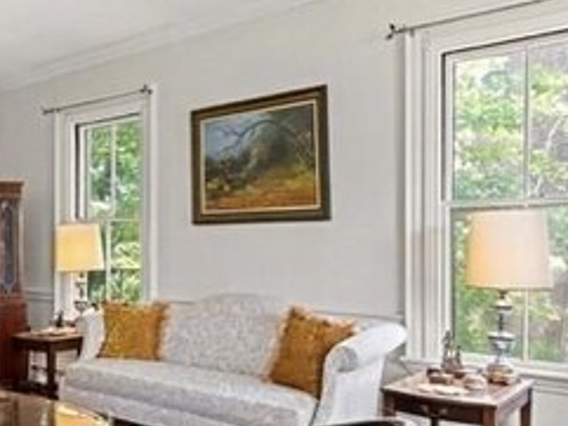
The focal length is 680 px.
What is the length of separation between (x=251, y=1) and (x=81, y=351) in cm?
245

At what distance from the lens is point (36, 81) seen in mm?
5449

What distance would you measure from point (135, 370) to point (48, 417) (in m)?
1.03

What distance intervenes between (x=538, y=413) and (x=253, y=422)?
1314 mm

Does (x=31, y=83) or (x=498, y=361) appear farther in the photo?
(x=31, y=83)

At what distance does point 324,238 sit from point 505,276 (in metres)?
1.22

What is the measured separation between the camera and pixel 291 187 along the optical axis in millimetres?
4106

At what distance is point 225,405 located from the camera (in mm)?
3198

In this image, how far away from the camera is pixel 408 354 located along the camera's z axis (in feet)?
11.9

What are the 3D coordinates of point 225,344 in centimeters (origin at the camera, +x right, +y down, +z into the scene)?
(-35, 75, 381)

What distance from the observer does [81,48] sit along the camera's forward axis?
196 inches

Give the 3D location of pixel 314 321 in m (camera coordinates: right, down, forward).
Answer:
(0.14, 0.56, 3.48)

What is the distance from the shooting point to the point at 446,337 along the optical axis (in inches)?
134

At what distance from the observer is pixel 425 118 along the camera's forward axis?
3682 millimetres

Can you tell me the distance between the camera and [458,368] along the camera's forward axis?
320 centimetres

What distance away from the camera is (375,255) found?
149 inches

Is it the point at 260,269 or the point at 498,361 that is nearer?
the point at 498,361

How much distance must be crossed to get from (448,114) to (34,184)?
3.37m

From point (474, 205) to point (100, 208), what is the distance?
2805 millimetres

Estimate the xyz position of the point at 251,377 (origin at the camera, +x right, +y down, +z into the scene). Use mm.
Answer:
(-186, 883, 3572)

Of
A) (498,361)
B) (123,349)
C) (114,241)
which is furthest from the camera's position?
(114,241)

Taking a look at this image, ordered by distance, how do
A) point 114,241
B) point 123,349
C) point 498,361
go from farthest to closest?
1. point 114,241
2. point 123,349
3. point 498,361

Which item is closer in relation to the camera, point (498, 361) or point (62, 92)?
point (498, 361)
